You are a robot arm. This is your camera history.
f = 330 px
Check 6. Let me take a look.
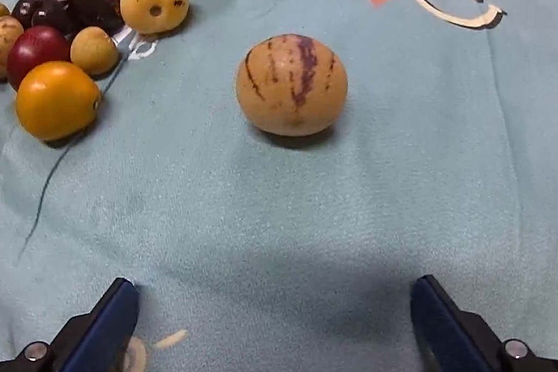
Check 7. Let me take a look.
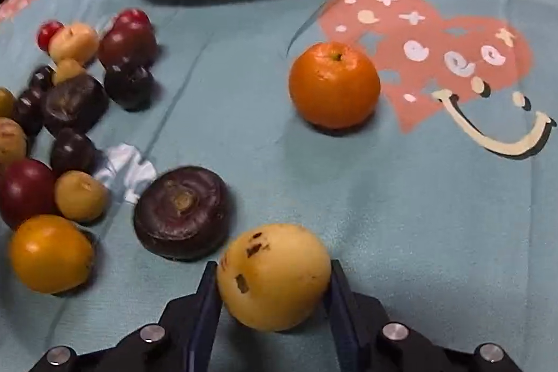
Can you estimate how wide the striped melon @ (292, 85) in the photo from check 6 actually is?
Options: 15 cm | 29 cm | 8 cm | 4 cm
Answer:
4 cm
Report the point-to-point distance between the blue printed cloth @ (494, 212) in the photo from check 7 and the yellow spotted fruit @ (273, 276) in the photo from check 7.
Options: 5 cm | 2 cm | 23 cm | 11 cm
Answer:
11 cm
